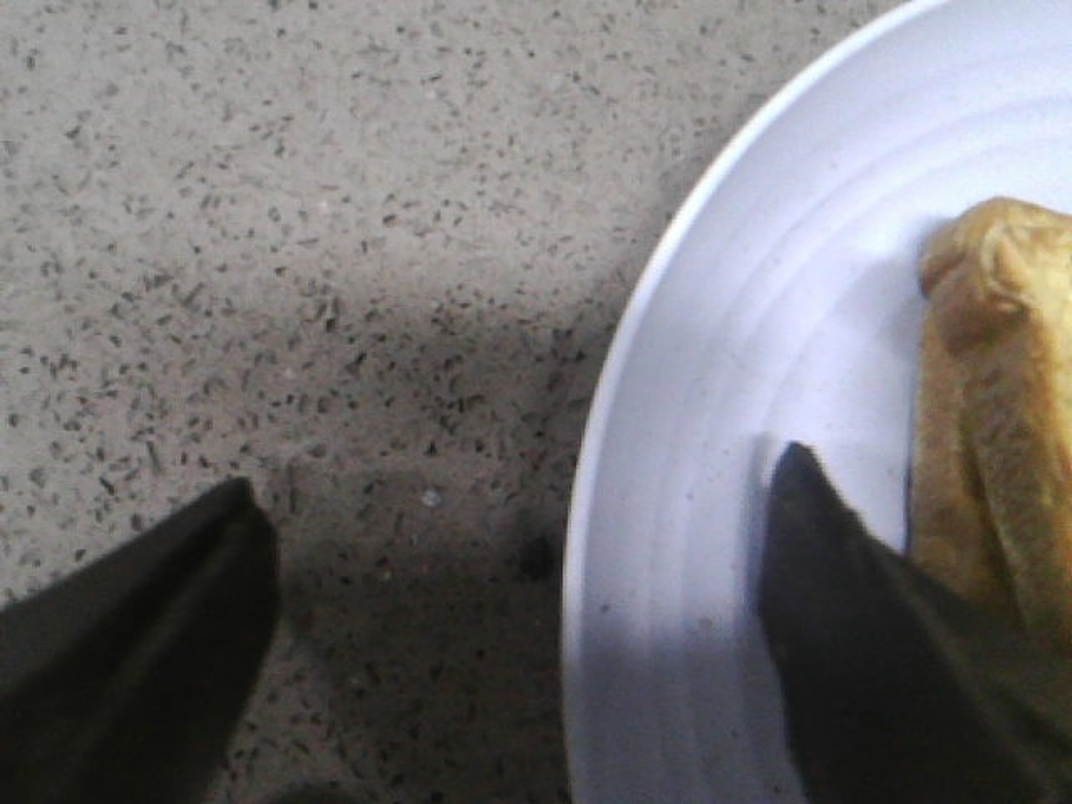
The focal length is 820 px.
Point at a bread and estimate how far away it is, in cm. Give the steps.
Pixel: (995, 272)
Edge pixels: (992, 200), (992, 607)
Size in the image = 607 - 200 = 407 px
True size: about 6.3 cm
Depth = focal length * true size / size in the image = 820 * 6.3 / 407 = 12.7 cm
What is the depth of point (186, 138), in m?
0.148
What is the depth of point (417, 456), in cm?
13.7
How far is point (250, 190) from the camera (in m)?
0.147
